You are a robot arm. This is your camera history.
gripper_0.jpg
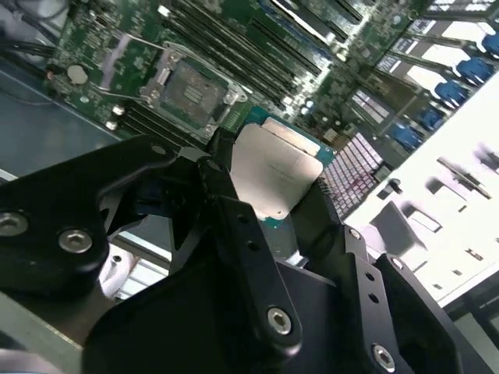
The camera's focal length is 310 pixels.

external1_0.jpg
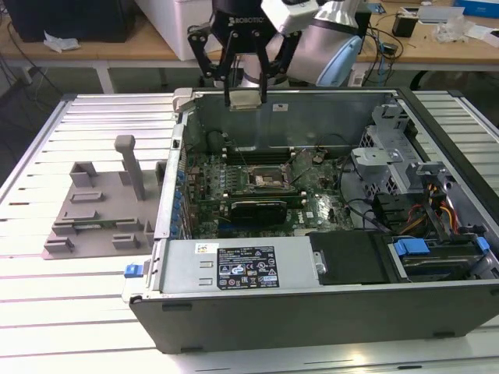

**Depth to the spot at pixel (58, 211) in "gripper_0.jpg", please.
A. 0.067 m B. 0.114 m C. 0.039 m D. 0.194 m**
A. 0.067 m

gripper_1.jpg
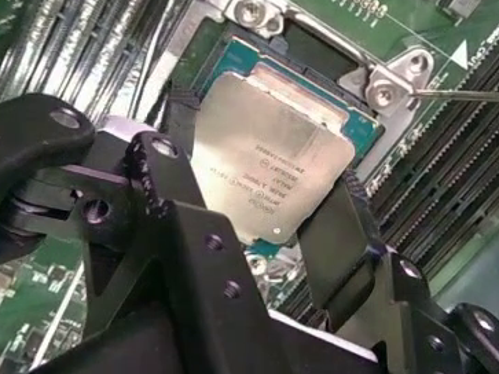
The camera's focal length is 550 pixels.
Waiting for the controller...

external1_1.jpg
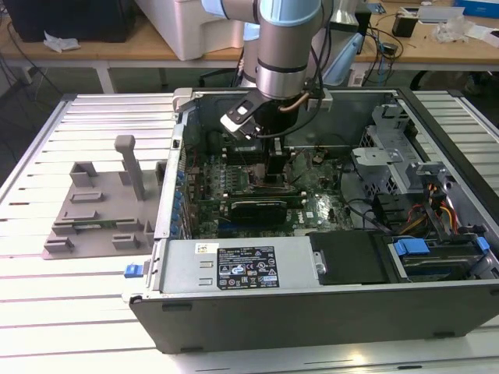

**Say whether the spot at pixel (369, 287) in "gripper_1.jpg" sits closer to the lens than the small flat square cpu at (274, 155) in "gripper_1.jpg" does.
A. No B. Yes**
B. Yes

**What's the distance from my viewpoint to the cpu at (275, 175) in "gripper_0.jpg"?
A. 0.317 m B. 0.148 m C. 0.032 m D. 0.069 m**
B. 0.148 m

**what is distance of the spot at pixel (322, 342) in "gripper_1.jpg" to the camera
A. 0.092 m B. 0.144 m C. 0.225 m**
A. 0.092 m

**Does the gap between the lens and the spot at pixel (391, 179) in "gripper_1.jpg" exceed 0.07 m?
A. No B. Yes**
B. Yes

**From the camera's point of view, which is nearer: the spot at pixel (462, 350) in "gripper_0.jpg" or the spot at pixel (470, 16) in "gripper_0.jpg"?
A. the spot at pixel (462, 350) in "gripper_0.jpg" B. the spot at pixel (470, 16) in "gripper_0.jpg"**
A. the spot at pixel (462, 350) in "gripper_0.jpg"

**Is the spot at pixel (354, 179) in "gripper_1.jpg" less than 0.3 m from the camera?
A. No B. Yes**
B. Yes

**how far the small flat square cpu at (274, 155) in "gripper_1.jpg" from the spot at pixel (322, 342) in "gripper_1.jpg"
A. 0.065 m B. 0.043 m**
A. 0.065 m

